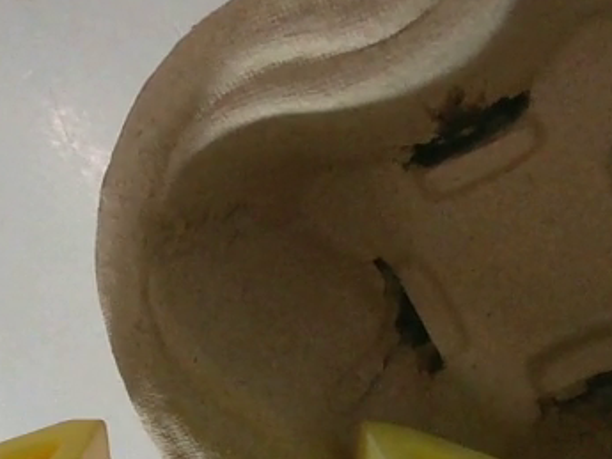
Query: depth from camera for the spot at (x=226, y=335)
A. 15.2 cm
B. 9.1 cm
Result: B. 9.1 cm
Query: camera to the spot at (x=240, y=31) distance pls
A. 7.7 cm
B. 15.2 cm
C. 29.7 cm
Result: A. 7.7 cm
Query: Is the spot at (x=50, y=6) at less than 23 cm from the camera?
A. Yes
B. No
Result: A. Yes
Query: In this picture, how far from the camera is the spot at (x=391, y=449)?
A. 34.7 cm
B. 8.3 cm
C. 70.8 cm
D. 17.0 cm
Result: B. 8.3 cm
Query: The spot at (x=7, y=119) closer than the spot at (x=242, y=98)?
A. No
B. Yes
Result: A. No
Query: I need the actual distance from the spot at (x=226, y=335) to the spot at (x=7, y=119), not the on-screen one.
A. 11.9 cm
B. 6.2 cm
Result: A. 11.9 cm
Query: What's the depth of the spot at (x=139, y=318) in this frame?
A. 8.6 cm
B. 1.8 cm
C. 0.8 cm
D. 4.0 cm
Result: A. 8.6 cm
